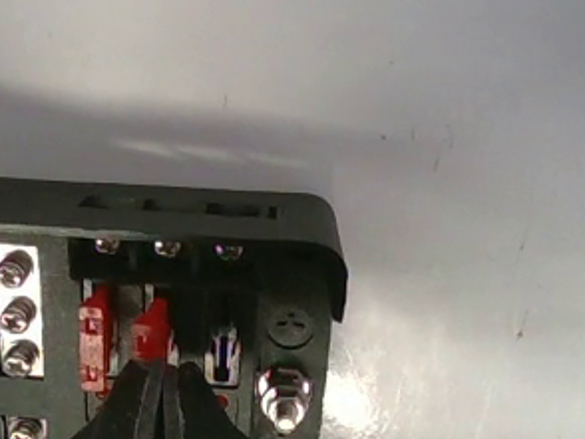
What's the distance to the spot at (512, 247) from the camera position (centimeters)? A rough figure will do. I'd say 18cm.
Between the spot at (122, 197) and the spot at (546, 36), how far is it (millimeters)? Roughly 88mm in a straight line.
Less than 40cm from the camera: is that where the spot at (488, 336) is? yep
